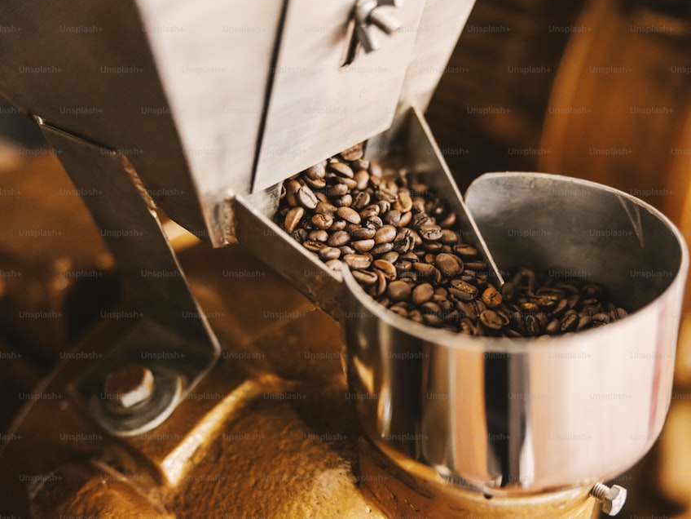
the metal container rim long side (centimetres) ... 11.6
range the metal container rim at (x=539, y=340) to the metal bracket at (x=147, y=283) (centimetres) ... 21.5
the metal bracket depth value (centimetres) ... 43.2
